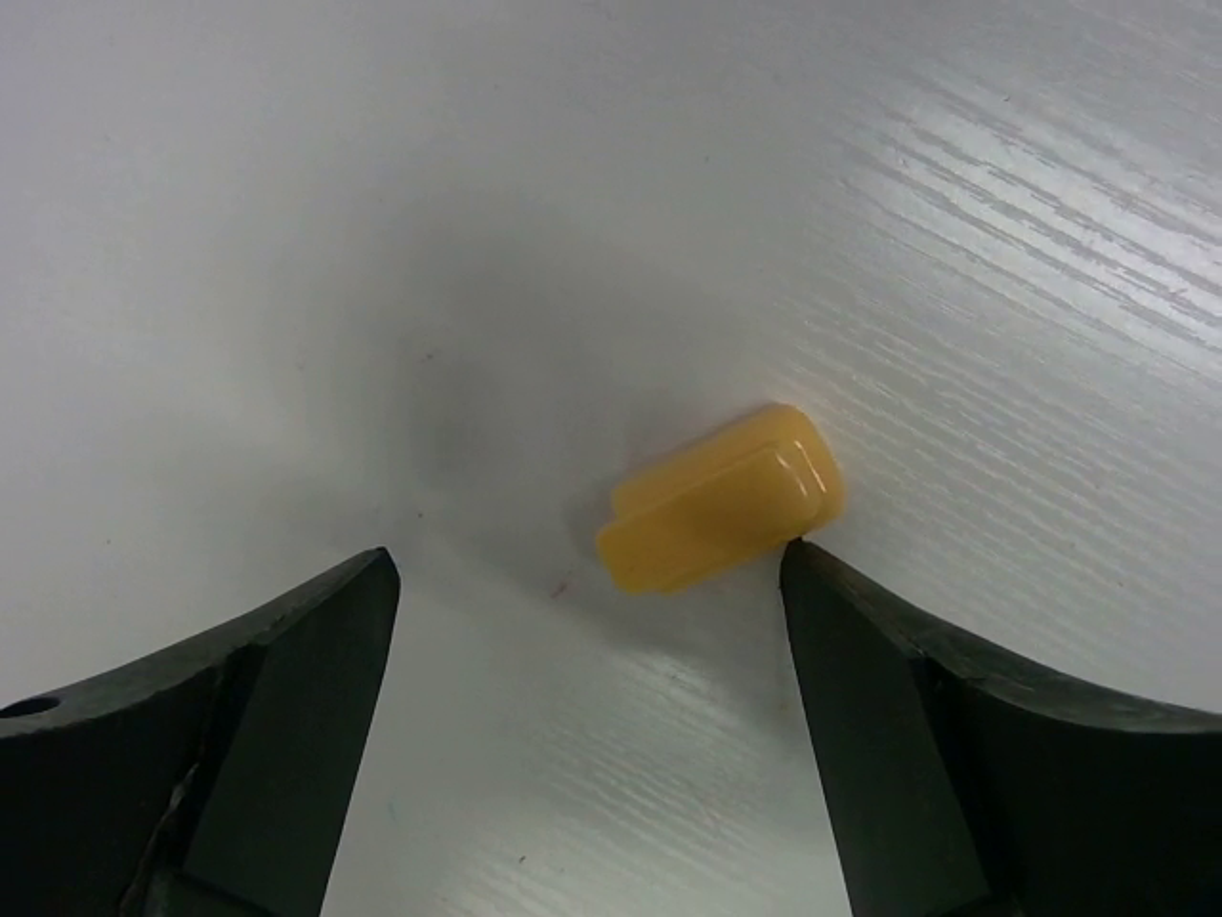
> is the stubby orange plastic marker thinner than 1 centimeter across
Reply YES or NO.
NO
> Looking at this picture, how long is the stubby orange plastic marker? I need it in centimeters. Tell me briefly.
4.8 centimeters.
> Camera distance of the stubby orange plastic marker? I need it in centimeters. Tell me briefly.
13.8 centimeters.
